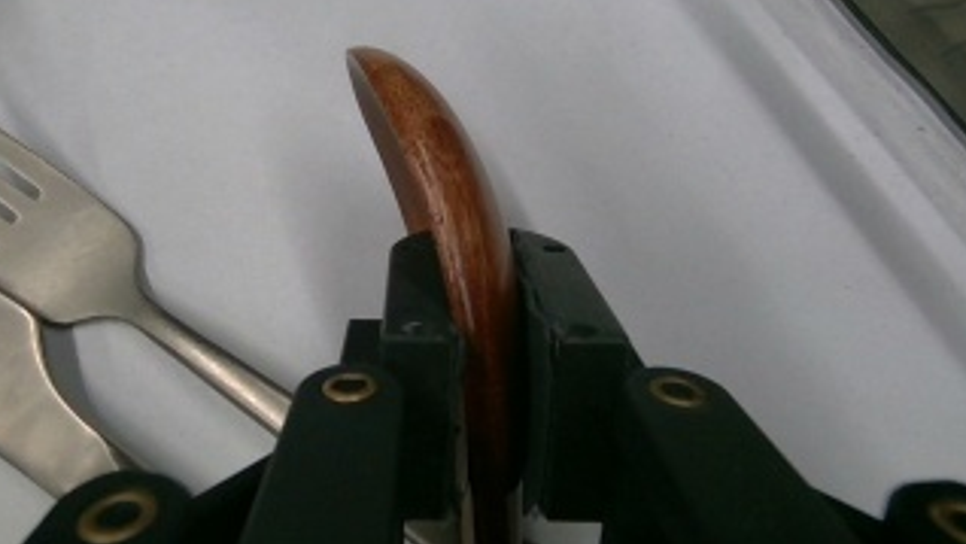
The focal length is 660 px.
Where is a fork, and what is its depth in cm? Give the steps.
Position in the image: (47, 241)
Edges: (3, 290), (78, 183)
Size in pixels = √((78 − 3)² + (290 − 183)²) = 131 px
True size ≈ 2.3 cm
Depth = focal length × true size / size in pixels = 660 × 2.3 / 131 = 11.6 cm
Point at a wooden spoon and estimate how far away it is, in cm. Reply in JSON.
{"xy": [420, 141], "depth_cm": 8.9}
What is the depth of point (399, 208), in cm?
12.1
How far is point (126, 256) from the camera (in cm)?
11.8
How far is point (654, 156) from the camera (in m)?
0.12
